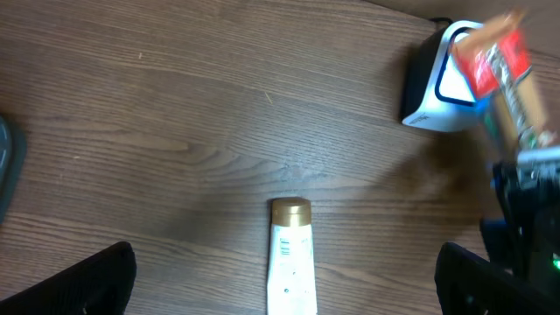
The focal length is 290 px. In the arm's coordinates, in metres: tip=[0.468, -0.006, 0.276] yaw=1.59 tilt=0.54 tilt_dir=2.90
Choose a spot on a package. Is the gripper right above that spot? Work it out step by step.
Package: pixel (491, 53)
Where the gripper would land: (246, 197)
Error right in the image ~ 0.221 m
Error up in the image ~ 0.146 m
Image right, in the arm's axes = (cos(yaw), sin(yaw)) = (cos(1.59), sin(1.59)) = (-0.019, 1.000)
Image up, in the arm's axes = (-sin(yaw), cos(yaw)) = (-1.000, -0.019)
Move = error right * image right + error up * image up = 0.221 * (-0.019, 1.000) + 0.146 * (-1.000, -0.019) = (-0.150, 0.218) m
Target = tip + move = (0.468, -0.006) + (-0.150, 0.218) = (0.318, 0.212) m
Length of the move = sqrt((-0.150)**2 + 0.218**2) = 0.265 m
Lined up (within 0.02 m)? 0.265 >= 0.02, so no
